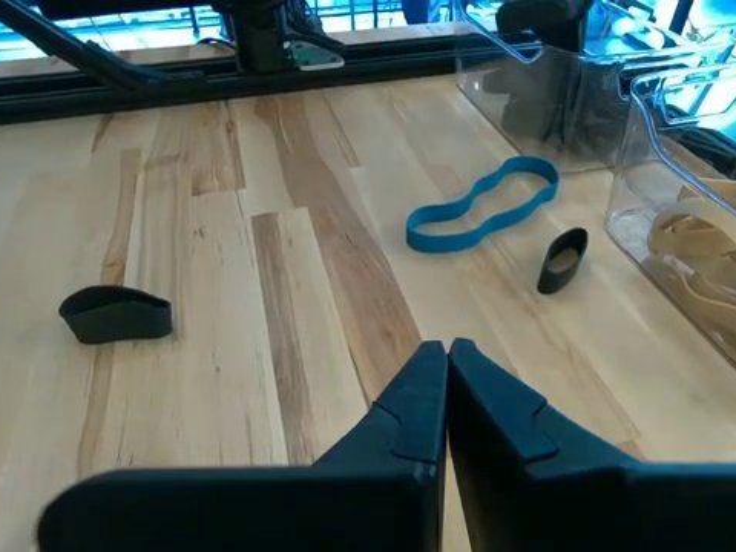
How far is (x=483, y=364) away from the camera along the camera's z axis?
8.9cm

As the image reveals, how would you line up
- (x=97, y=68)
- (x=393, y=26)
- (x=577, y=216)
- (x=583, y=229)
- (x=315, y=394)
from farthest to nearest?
(x=393, y=26) → (x=97, y=68) → (x=577, y=216) → (x=583, y=229) → (x=315, y=394)

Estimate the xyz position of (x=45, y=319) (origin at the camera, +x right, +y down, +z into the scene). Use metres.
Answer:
(-0.198, 0.027, 0.319)

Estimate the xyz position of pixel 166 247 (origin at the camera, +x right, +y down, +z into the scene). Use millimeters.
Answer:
(-144, -20, 366)

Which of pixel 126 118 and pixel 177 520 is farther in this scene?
pixel 126 118

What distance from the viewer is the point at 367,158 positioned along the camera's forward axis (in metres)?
0.45

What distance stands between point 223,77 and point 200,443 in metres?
0.42

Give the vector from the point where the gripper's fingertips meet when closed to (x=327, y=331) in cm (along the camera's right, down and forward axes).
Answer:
(-4.2, 1.5, 19.6)

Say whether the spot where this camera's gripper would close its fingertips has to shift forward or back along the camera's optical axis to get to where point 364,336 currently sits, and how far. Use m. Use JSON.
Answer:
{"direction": "forward", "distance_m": 0.192}

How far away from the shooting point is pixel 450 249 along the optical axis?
35.2cm

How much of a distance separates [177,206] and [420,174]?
0.20m

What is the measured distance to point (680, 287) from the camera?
0.31 meters

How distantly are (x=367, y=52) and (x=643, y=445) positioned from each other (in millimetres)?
521

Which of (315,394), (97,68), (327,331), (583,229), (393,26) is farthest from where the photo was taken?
(393,26)

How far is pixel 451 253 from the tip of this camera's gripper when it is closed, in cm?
25.0

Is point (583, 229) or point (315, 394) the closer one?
point (315, 394)

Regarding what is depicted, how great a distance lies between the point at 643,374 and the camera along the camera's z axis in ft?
0.89

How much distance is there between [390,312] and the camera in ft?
1.03

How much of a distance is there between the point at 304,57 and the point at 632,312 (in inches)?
17.47

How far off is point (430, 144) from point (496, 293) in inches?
7.81

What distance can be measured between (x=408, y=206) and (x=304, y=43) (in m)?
0.30

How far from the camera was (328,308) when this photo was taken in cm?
31.8

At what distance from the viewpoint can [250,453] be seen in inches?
9.80

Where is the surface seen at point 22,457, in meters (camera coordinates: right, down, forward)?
(-0.167, 0.088, 0.252)

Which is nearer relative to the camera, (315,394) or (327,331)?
(315,394)

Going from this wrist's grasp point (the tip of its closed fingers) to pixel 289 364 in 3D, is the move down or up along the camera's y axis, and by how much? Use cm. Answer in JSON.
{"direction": "down", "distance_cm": 3.2}

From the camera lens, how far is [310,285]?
13.09 inches
